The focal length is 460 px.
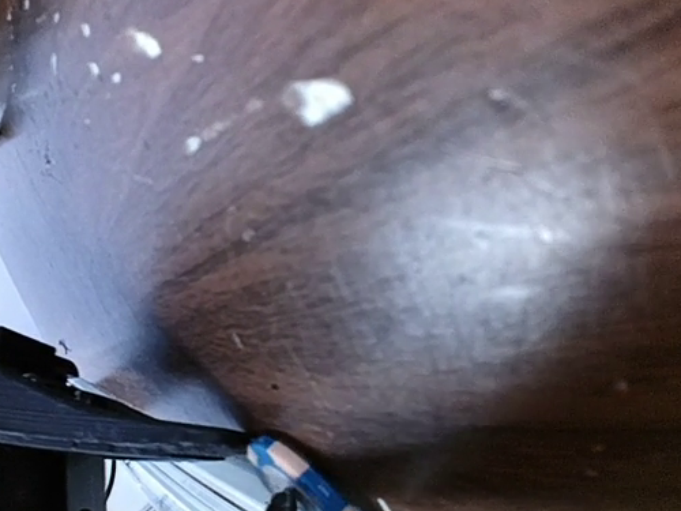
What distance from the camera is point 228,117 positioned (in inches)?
2.04

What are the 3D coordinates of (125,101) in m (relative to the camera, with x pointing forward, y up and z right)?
(0.067, 0.025, -0.035)

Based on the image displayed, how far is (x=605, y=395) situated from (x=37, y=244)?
9.65 inches

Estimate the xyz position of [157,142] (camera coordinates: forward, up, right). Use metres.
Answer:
(0.066, 0.018, -0.028)

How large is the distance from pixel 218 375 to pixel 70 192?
6.9 cm

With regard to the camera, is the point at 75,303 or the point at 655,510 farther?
the point at 75,303

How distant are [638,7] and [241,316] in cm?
6.7

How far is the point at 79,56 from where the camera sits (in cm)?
7.2

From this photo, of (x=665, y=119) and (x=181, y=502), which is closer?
(x=665, y=119)

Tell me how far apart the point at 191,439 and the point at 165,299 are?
31 millimetres

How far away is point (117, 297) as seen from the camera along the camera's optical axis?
0.409 feet

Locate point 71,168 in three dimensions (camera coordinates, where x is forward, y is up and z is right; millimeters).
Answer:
(104, 23, -69)

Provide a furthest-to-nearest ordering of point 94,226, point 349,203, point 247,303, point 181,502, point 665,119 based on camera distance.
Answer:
point 181,502
point 94,226
point 247,303
point 349,203
point 665,119

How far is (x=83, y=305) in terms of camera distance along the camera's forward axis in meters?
0.176

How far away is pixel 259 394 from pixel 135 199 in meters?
0.044

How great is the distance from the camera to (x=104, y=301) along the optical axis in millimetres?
141

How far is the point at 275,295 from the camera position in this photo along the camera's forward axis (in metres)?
0.063

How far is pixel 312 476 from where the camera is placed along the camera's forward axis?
0.267 feet

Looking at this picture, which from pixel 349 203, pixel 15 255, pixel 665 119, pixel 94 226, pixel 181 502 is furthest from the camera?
pixel 15 255

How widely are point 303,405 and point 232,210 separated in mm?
35

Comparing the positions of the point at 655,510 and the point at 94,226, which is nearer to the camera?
the point at 655,510

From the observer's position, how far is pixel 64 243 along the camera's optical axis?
149mm

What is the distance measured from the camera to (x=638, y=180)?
0.026m
